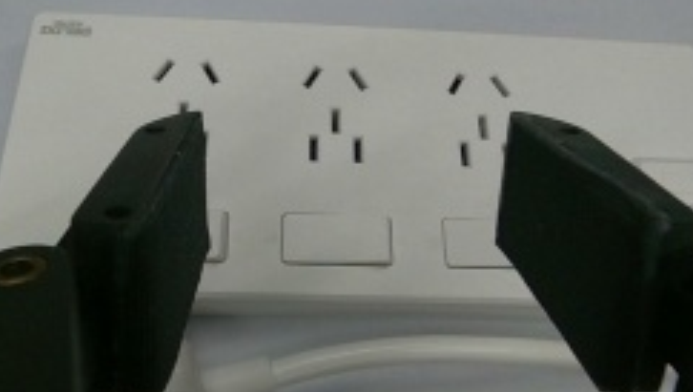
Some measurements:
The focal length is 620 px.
distance from camera to the power strip at pixel (350,98)? No need to be exact.
I'd say 184 mm.
Depth estimate for the point at (118,304), please. No need to be exact.
The depth is 74 mm.
What's the depth of the point at (367,173) in this frame? No need to be exact.
The depth is 177 mm.
Where along the depth axis is the point at (574,207), counting from the camera? No need to be exact.
Approximately 90 mm.
Give me the depth of the point at (136,339). No need to be exact.
I'd estimate 76 mm.
The point at (141,264) is how far from the power strip at pixel (350,98)? No need to be exact.
It comes to 119 mm.
